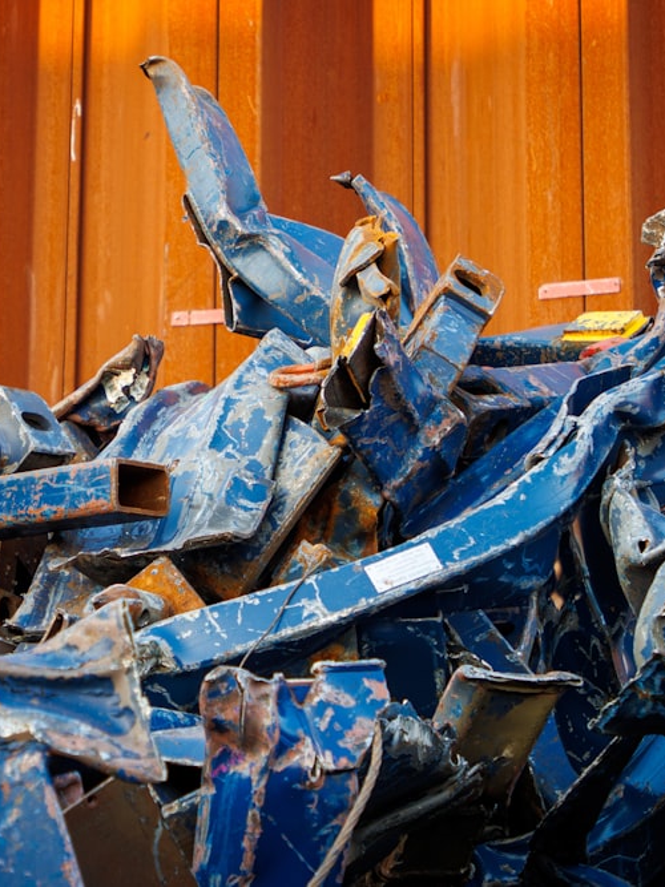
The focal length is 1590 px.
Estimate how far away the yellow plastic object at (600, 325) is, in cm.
403.5
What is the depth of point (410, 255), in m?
3.945
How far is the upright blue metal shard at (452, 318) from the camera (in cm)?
335.9
